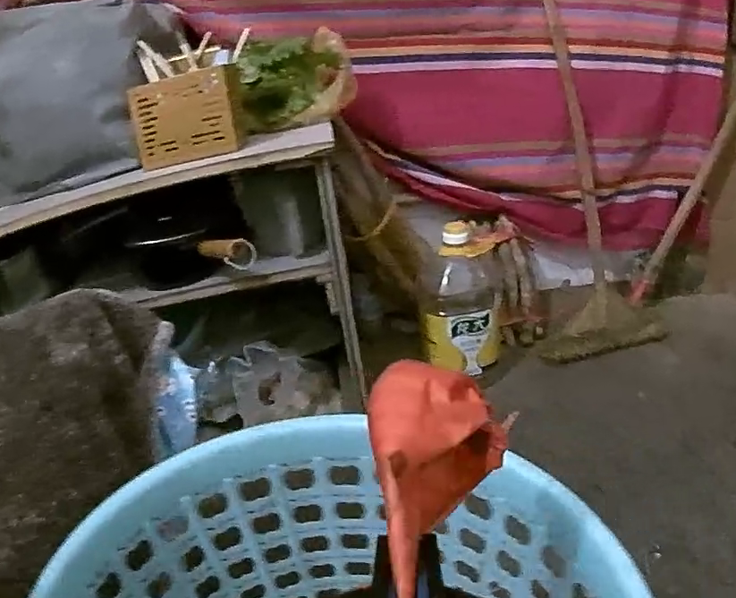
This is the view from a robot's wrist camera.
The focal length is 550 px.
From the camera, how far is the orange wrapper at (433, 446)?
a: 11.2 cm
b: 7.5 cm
a

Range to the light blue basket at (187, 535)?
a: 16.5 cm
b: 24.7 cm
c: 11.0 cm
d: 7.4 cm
b

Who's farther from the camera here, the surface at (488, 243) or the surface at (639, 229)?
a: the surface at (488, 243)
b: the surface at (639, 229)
b

